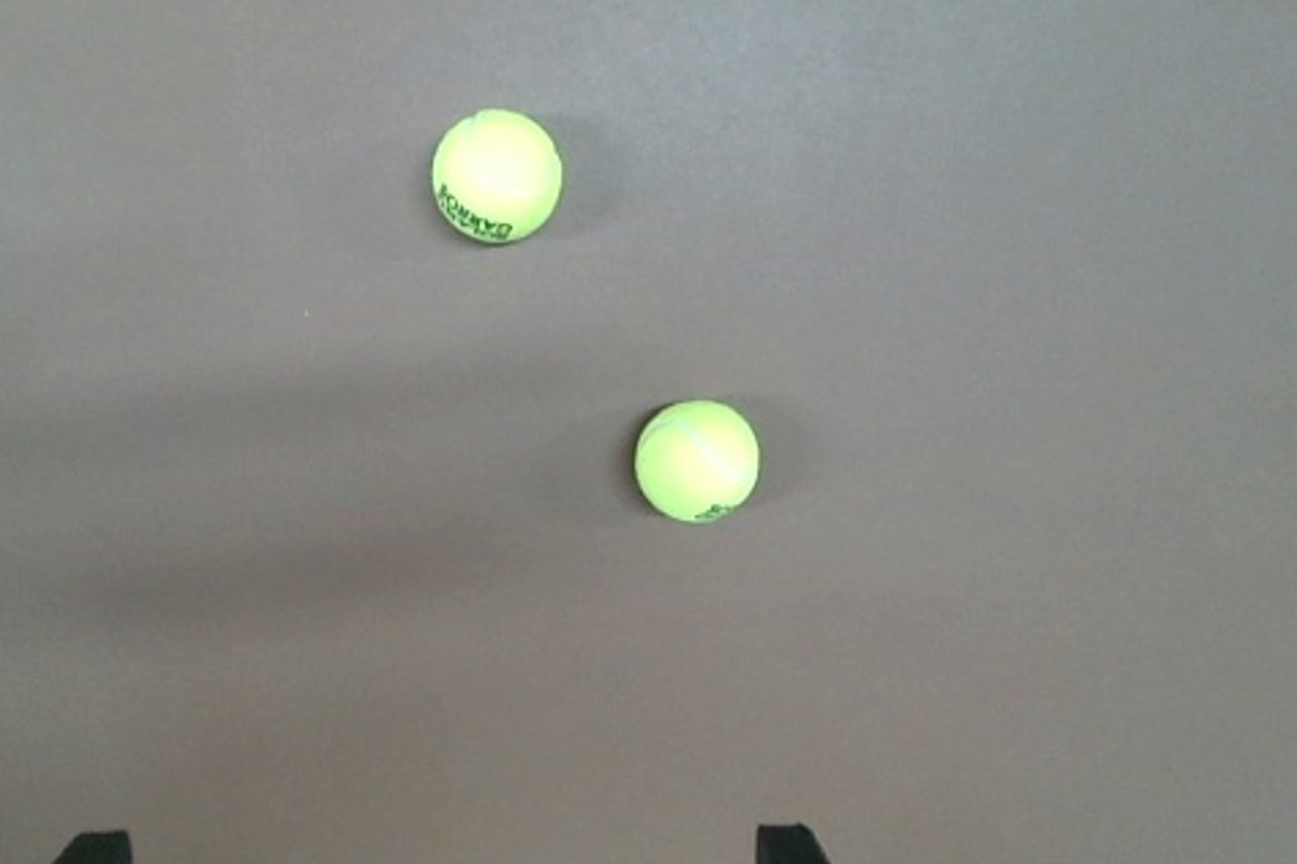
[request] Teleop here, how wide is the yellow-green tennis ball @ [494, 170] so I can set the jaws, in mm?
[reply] about 64mm
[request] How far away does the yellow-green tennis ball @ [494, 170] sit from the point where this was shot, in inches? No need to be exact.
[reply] about 21in
